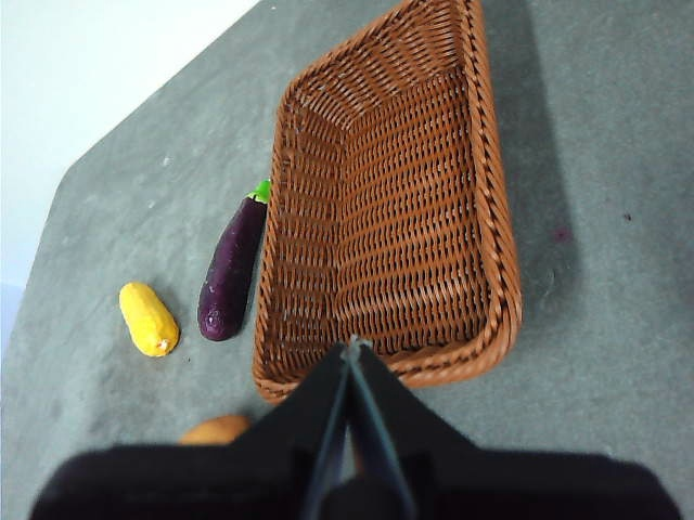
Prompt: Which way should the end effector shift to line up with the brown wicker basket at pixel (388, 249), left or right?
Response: Right.

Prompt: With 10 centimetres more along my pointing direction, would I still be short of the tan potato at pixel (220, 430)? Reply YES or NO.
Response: YES.

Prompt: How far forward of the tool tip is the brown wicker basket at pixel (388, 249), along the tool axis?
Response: 22.1 centimetres.

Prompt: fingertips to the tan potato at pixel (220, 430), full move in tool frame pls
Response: 10.2 centimetres to the left; 18.4 centimetres down; 18.4 centimetres forward.

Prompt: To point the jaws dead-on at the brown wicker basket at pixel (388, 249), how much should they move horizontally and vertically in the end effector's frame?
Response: 2.5 centimetres to the right; 5.1 centimetres down.

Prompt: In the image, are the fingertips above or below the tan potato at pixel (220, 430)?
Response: Above.

